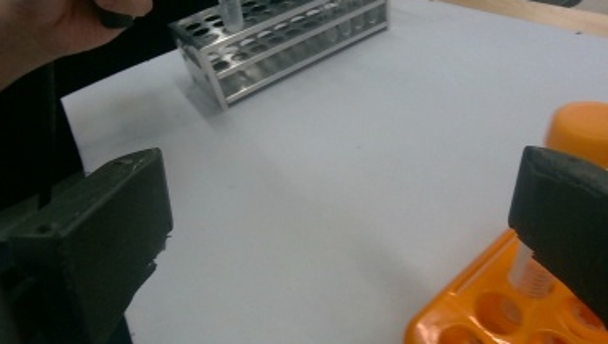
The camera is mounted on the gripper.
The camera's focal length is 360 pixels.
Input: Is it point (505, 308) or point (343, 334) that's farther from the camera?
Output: Point (343, 334)
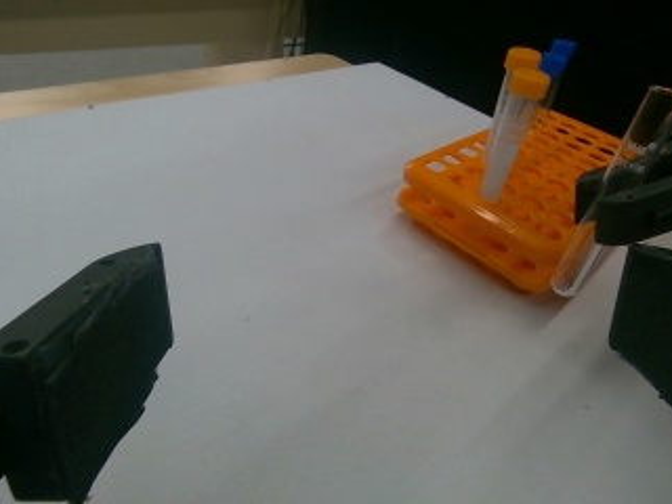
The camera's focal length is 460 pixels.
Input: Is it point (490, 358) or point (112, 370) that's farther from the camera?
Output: Point (490, 358)
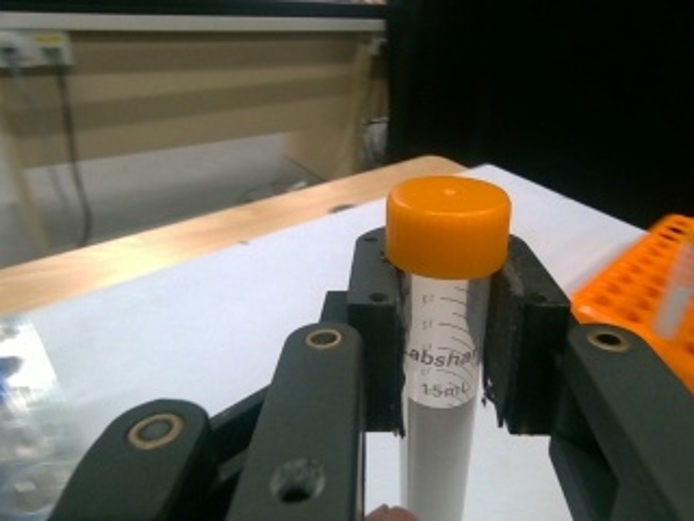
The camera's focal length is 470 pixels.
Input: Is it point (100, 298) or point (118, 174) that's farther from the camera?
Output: Point (118, 174)
